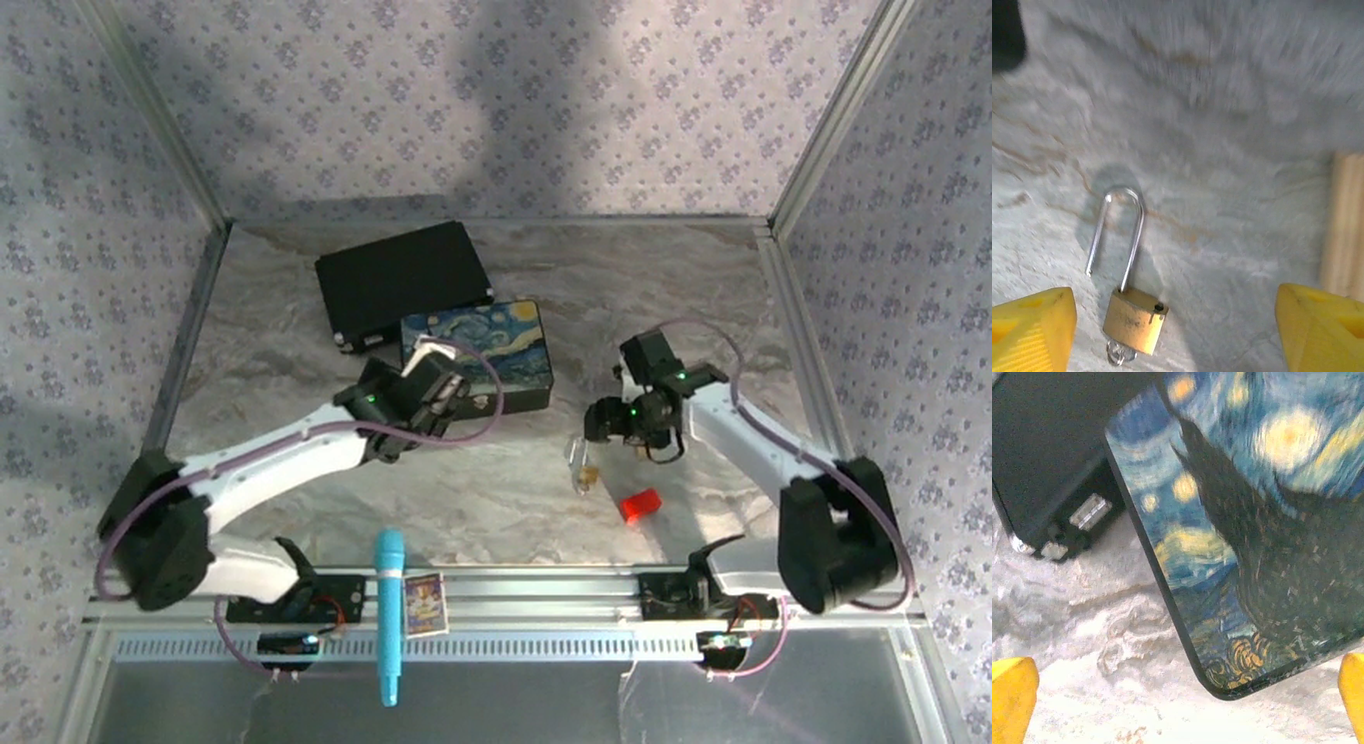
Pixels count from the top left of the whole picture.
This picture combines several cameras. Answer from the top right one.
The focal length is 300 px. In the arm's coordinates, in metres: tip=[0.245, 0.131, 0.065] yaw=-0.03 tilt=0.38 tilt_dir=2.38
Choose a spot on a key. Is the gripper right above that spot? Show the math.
Key: at (1118, 355)
Going straight down, the gripper lands at: (1207, 238)
Offset right in the image: about -0.049 m
Offset up in the image: about -0.072 m
Image right, in the arm's axes = (cos(yaw), sin(yaw)) = (cos(-0.03), sin(-0.03)) = (1.000, -0.030)
Image up, in the arm's axes = (-sin(yaw), cos(yaw)) = (0.030, 1.000)
Move = offset right * image right + offset up * image up = -0.049 * (1.000, -0.030) + (-0.072) * (0.030, 1.000) = (-0.051, -0.071) m
Target = tip + move = (0.245, 0.131) + (-0.051, -0.071) = (0.194, 0.060) m
Distance to move = sqrt((-0.051)^2 + (-0.071)^2) = 0.087 m
Lined up (within 0.02 m)? 0.087 >= 0.02, so no
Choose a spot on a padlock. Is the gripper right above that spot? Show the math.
Padlock: at (1134, 316)
Going straight down, the gripper lands at: (1207, 238)
Offset right in the image: about -0.034 m
Offset up in the image: about -0.041 m
Image right, in the arm's axes = (cos(yaw), sin(yaw)) = (cos(-0.03), sin(-0.03)) = (1.000, -0.030)
Image up, in the arm's axes = (-sin(yaw), cos(yaw)) = (0.030, 1.000)
Move = offset right * image right + offset up * image up = -0.034 * (1.000, -0.030) + (-0.041) * (0.030, 1.000) = (-0.035, -0.040) m
Target = tip + move = (0.245, 0.131) + (-0.035, -0.040) = (0.210, 0.091) m
Distance to move = sqrt((-0.035)^2 + (-0.040)^2) = 0.053 m
Lined up (within 0.02 m)? 0.053 >= 0.02, so no
